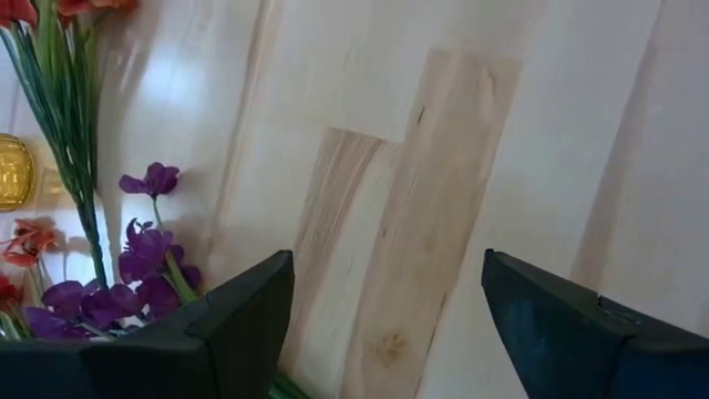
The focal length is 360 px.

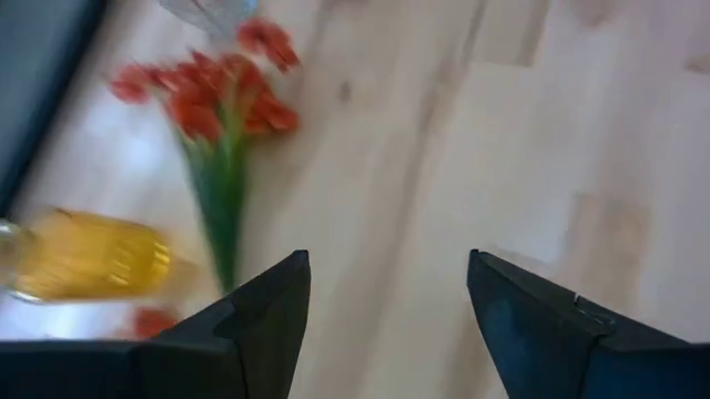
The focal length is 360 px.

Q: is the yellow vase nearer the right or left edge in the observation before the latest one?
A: Left.
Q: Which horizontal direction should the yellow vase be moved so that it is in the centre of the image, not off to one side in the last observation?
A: Right.
